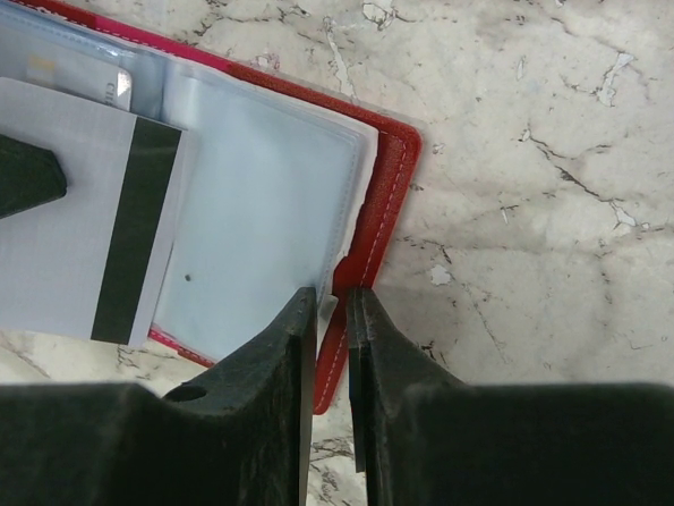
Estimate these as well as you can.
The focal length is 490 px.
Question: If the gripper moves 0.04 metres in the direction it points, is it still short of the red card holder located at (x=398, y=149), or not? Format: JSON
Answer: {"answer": false}

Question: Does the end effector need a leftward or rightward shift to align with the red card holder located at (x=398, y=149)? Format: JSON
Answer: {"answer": "right"}

